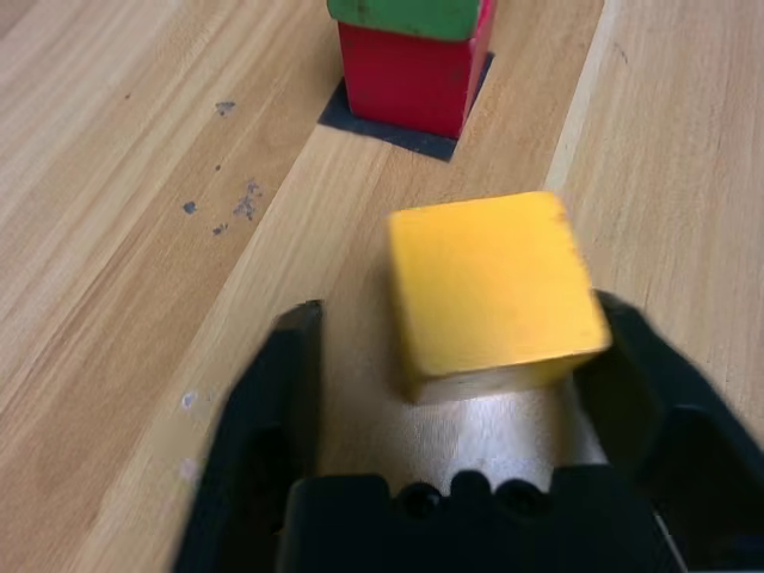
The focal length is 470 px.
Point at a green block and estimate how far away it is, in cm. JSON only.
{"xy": [427, 18], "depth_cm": 12.1}
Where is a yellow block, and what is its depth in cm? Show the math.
Position in the image: (499, 313)
Endpoints: (398, 310), (590, 280)
Size in the image = sqrt((590 - 398)^2 + (310 - 280)^2) = 194 px
Real size: about 4.0 cm
Distance = focal length * real size / size in the image = 470 * 4.0 / 194 = 9.7 cm
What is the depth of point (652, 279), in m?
0.147
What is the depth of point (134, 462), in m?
0.128
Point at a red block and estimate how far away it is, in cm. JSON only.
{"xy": [412, 82], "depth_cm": 14.8}
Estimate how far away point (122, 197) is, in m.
0.160
